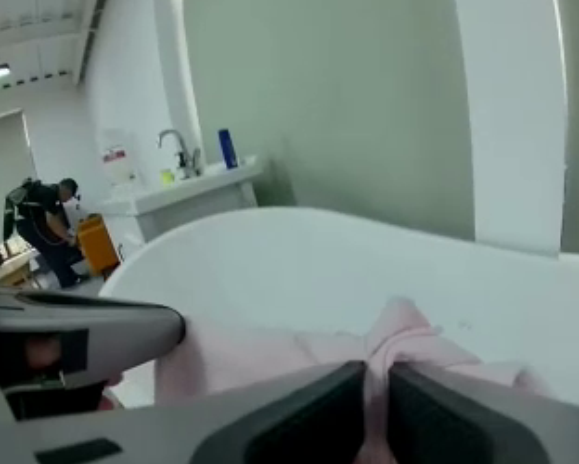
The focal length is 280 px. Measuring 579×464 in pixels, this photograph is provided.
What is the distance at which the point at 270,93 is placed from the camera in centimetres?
117.3

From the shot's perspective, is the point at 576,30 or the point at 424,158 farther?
the point at 424,158

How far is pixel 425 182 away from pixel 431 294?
0.355 metres

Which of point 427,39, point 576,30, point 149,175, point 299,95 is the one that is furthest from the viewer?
point 149,175

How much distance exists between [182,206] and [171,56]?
1179 millimetres

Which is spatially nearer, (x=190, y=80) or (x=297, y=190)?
(x=297, y=190)

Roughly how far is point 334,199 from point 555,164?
0.799 m

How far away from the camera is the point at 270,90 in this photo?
1.164 m

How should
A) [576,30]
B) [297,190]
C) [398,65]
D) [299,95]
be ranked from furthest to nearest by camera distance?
[297,190]
[299,95]
[398,65]
[576,30]

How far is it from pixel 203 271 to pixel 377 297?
0.524 metres

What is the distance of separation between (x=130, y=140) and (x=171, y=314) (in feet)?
9.129

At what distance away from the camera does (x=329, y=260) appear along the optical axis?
86.1 cm

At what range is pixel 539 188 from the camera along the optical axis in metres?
0.441

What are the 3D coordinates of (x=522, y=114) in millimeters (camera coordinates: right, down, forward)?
(475, -258, 423)

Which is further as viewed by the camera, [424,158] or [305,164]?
[305,164]

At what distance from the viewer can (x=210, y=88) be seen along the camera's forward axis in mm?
1511

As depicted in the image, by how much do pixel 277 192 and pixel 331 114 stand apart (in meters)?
0.508

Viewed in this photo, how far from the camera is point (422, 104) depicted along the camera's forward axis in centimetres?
70.8

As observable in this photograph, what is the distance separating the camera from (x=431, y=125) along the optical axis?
0.709 meters

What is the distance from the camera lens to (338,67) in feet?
2.868

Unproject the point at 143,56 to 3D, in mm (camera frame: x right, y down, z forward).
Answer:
(-1048, -1146, 1716)

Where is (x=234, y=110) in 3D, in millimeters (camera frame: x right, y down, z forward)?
(-300, -614, 1405)

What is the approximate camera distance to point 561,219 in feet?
1.375
